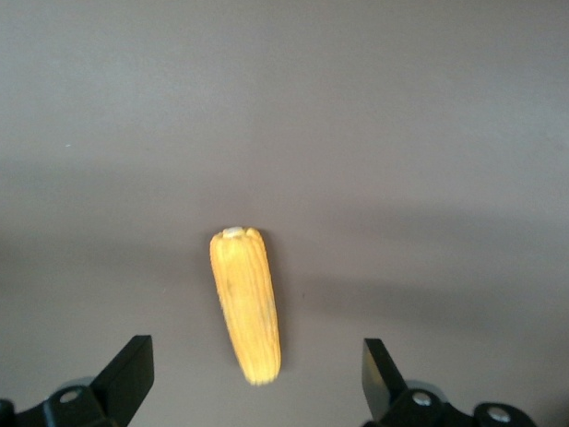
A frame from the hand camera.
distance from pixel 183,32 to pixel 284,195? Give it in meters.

Approximately 0.172 m.

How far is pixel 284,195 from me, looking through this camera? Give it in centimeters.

Approximately 34.3 cm.

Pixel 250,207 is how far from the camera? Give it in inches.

Approximately 13.7 in.

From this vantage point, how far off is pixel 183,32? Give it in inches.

Approximately 12.6 in.

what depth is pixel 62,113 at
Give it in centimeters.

Approximately 34.1 cm.

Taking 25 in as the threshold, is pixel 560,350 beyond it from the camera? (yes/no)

No.

